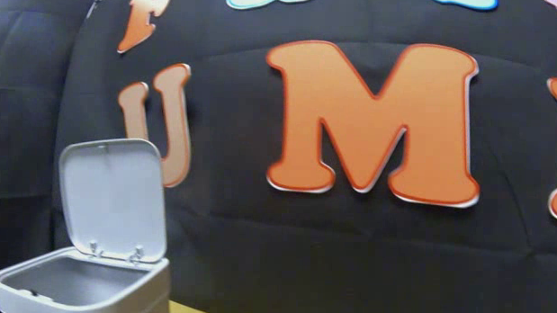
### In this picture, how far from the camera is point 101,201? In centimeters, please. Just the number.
35.7

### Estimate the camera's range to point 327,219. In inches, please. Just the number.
18.3

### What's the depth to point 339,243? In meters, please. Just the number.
0.456

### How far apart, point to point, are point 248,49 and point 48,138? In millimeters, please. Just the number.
583

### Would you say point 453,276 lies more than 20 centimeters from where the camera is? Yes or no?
Yes.

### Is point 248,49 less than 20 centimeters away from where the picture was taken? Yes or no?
No.

